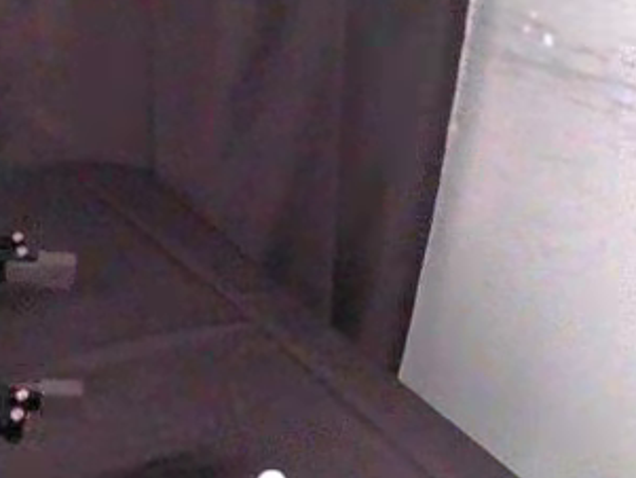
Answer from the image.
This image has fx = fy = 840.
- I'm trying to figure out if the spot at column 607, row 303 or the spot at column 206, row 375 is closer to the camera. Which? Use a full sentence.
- When the spot at column 607, row 303 and the spot at column 206, row 375 are compared by distance to the camera, the closer is the spot at column 206, row 375.
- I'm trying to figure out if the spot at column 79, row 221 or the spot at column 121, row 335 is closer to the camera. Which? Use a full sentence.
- When the spot at column 79, row 221 and the spot at column 121, row 335 are compared by distance to the camera, the closer is the spot at column 121, row 335.
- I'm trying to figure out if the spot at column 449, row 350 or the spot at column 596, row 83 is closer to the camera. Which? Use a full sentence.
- When the spot at column 449, row 350 and the spot at column 596, row 83 are compared by distance to the camera, the closer is the spot at column 596, row 83.
